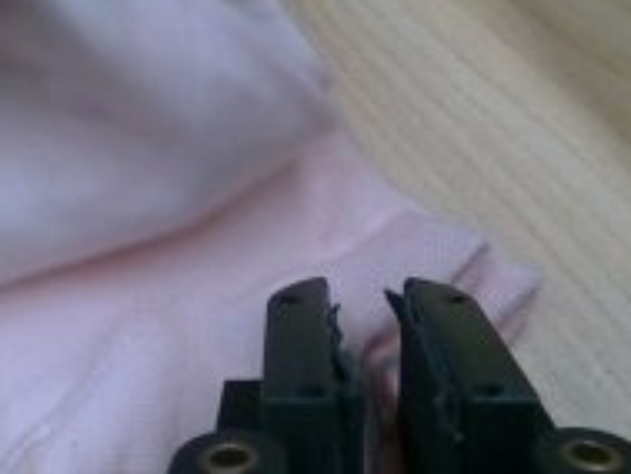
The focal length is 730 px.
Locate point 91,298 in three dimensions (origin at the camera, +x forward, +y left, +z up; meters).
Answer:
(0.107, 0.033, -0.009)

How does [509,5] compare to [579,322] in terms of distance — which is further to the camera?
[509,5]

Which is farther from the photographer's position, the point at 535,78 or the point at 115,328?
the point at 535,78

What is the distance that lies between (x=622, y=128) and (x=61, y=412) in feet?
0.38

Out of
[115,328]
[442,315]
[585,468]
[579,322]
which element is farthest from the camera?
[579,322]

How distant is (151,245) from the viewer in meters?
0.11

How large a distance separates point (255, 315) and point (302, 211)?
2.0cm

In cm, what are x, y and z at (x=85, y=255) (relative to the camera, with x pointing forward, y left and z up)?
(10.8, 3.5, -0.3)

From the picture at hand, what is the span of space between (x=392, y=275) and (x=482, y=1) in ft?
0.28

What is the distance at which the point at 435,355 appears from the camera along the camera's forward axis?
74mm

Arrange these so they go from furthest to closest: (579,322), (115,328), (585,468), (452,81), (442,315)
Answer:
1. (452,81)
2. (579,322)
3. (115,328)
4. (442,315)
5. (585,468)

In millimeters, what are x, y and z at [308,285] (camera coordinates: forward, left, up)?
(88, 1, -6)

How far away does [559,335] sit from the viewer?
123 millimetres

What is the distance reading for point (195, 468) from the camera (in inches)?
2.33

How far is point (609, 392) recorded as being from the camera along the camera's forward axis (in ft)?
0.39

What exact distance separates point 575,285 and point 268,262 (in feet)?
0.18

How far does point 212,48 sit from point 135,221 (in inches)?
1.05

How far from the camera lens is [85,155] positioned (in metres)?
0.11

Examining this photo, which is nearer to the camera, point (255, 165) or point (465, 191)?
point (255, 165)

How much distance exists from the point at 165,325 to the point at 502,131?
0.08 m

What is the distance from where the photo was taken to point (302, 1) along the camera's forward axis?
16.5 cm

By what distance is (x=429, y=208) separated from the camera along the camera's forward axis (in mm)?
136

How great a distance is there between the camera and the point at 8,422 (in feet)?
0.33
